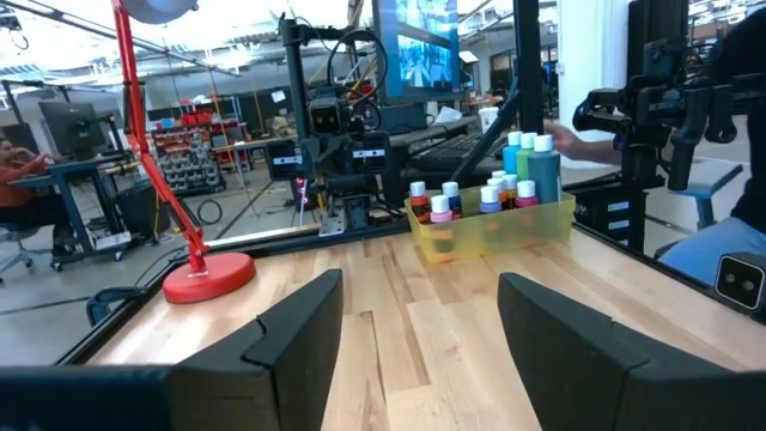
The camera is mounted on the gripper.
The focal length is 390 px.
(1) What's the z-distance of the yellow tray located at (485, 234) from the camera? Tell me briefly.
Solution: 48.2 cm.
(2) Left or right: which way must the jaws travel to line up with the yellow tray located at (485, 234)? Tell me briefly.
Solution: Right.
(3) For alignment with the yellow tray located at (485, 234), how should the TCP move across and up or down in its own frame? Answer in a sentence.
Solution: Move 11.1 cm to the right and 12.6 cm down.
